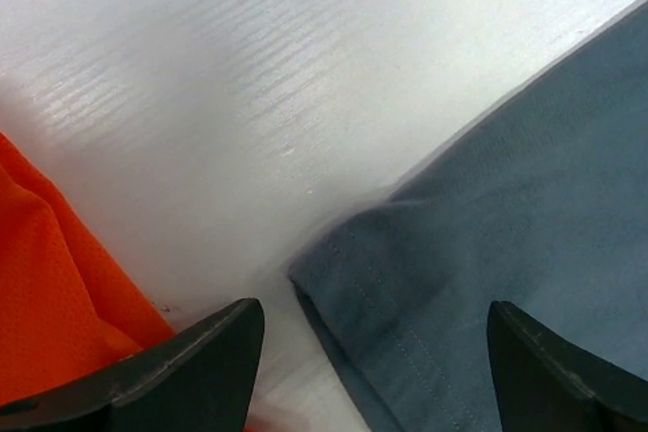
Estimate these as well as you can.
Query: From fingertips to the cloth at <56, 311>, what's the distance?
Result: 3.0 inches
